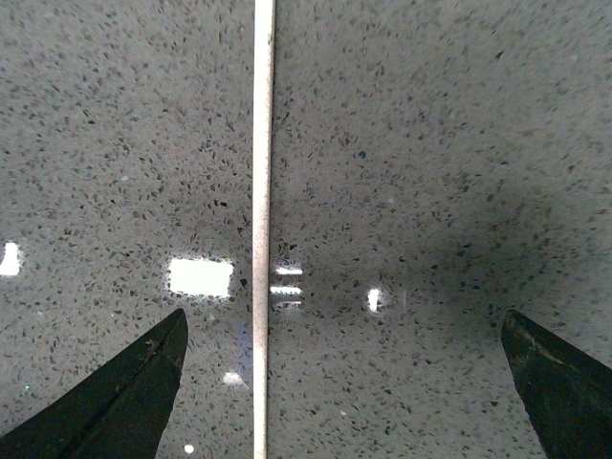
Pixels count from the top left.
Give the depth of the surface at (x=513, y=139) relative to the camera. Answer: Roughly 5.7 inches.
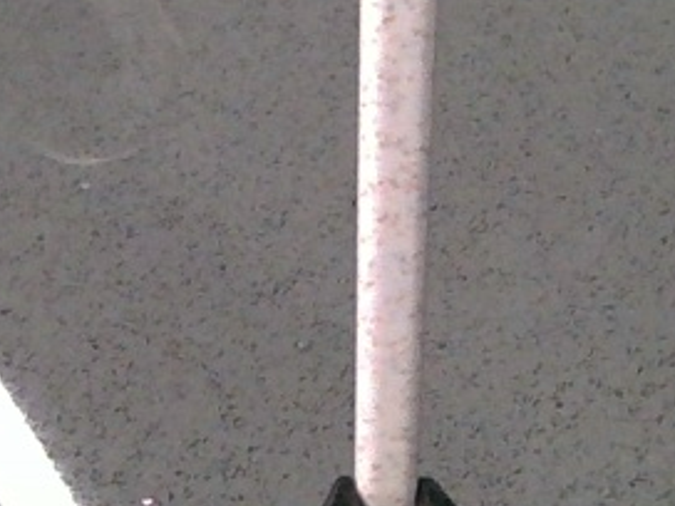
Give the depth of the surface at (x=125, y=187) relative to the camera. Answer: Roughly 18.2 inches.
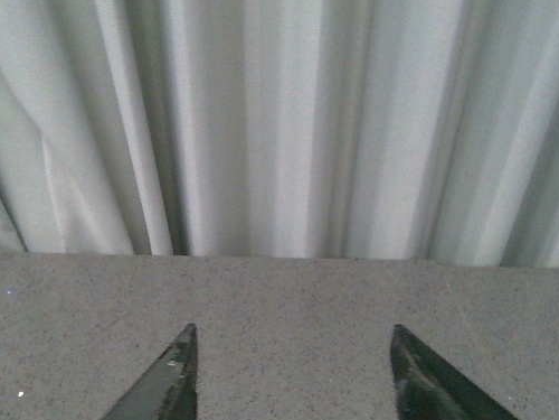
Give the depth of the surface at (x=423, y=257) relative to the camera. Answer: Roughly 25.5 inches.
